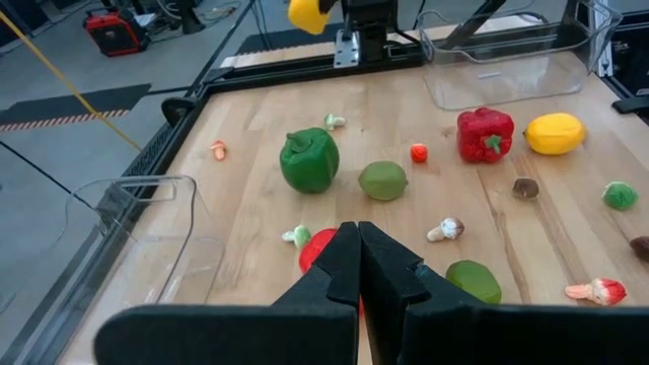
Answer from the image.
Suppose the red pepper at column 485, row 126 was accidentally set down in the green pepper at column 309, row 158's spot. To return it, should it go right or left in this view?
right
Which side of the green pepper at column 309, row 158 is the red pepper at column 485, row 126 on, right or left?
right
